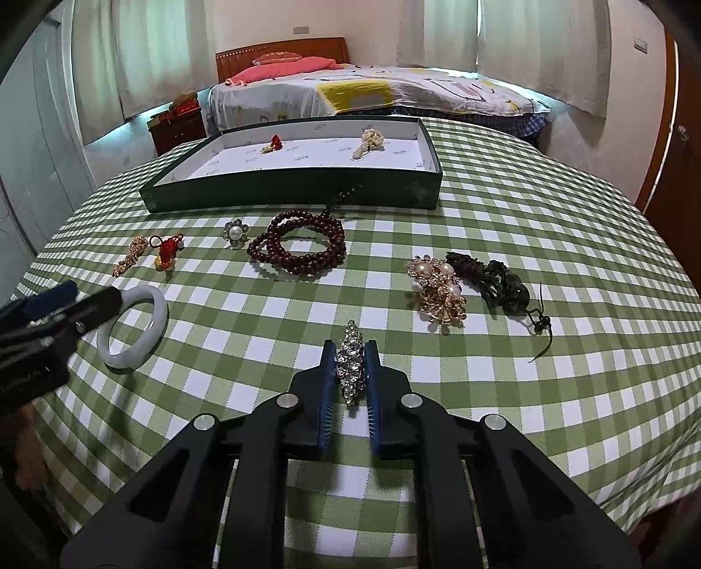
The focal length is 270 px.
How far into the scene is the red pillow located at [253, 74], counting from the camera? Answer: about 1546 mm
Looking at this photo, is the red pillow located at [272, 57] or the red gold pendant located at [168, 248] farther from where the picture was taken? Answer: the red pillow
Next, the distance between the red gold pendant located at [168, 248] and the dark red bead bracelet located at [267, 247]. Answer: about 90 mm
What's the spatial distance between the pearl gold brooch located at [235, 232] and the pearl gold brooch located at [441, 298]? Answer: about 153 mm
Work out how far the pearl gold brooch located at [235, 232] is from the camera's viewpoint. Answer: about 191 mm
